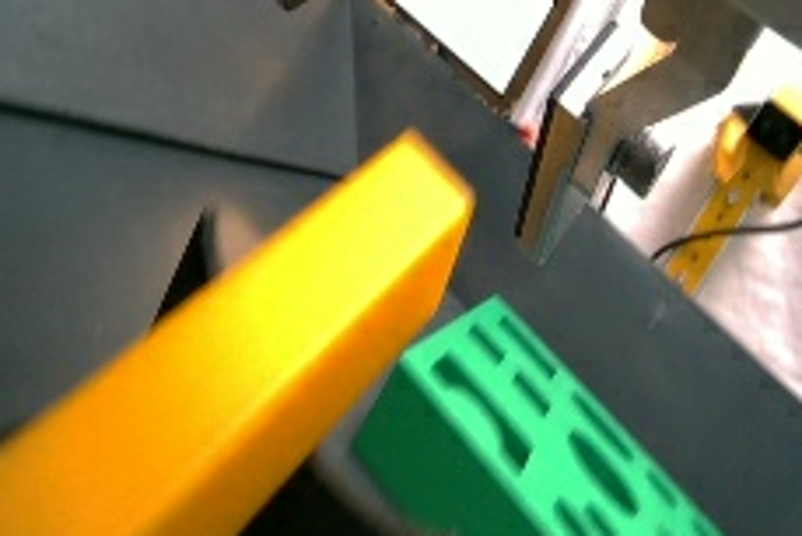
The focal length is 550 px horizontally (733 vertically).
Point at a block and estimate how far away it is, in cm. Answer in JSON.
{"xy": [92, 520], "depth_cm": 10.9}
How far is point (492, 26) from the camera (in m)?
2.378
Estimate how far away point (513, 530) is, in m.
0.261
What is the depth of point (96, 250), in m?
0.276
